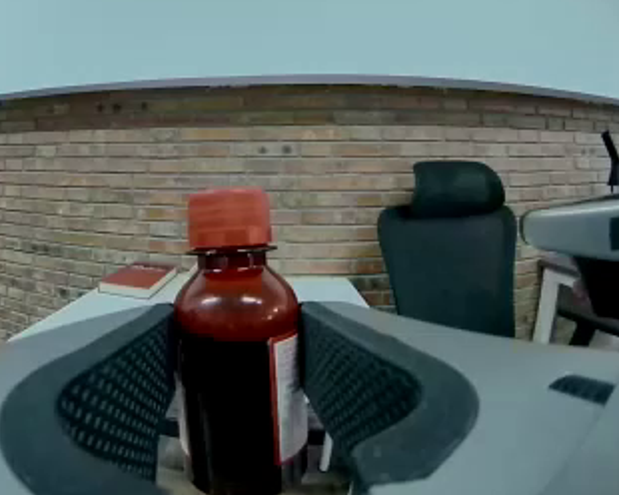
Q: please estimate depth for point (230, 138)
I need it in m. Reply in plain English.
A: Looking through the camera, point (230, 138) is about 0.946 metres away.
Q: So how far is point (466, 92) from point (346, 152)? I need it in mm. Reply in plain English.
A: The distance from point (466, 92) to point (346, 152) is 536 millimetres.
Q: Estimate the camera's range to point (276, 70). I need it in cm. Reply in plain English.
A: The distance from the camera to point (276, 70) is 78.8 centimetres.
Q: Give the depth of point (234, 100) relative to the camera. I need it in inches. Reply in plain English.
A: The range from the camera to point (234, 100) is 36.2 inches.
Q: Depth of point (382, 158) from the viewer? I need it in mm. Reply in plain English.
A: Measured from the camera, point (382, 158) is 1032 millimetres away.
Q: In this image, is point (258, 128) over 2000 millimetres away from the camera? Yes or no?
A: no
